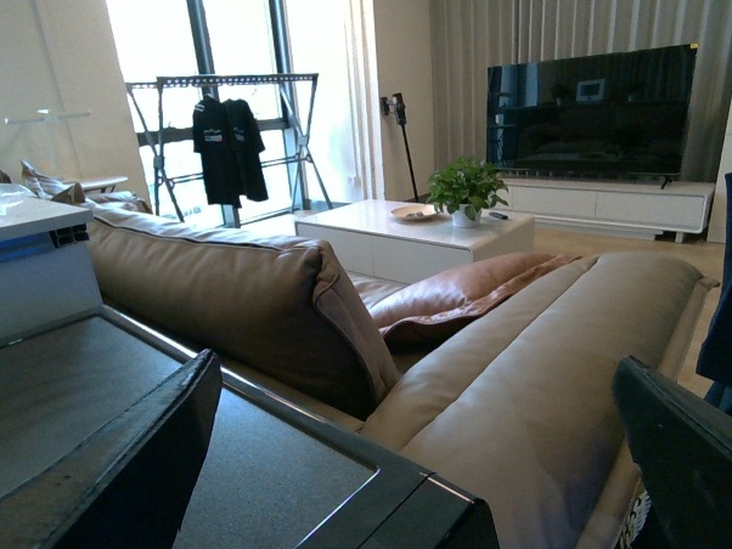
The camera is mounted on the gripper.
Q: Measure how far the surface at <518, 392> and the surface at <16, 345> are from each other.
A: The distance from the surface at <518, 392> to the surface at <16, 345> is 55.3 cm.
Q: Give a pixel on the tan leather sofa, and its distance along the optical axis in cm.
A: <524, 381>, 59.0 cm
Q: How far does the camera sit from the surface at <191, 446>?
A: From the lens, the surface at <191, 446> is about 8.4 cm away.
